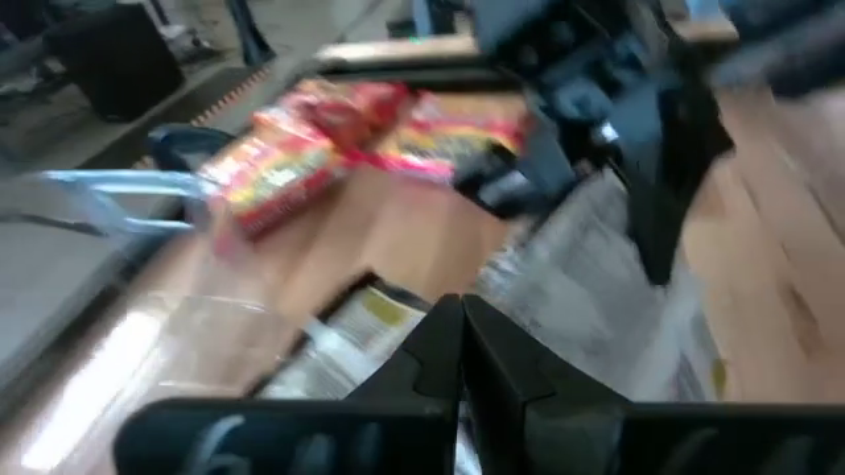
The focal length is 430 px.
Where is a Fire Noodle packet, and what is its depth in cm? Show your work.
Pixel: (297, 165)
Endpoints: (230, 209), (329, 143)
Size in the image = sqrt((329 - 230)**2 + (209 - 143)**2) = 119 px
True size ~ 9.6 cm
Depth = focal length * true size / size in the image = 430 * 9.6 / 119 = 34.7 cm
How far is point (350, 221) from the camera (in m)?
0.36
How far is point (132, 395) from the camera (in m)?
0.27
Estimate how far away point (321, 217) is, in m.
0.37
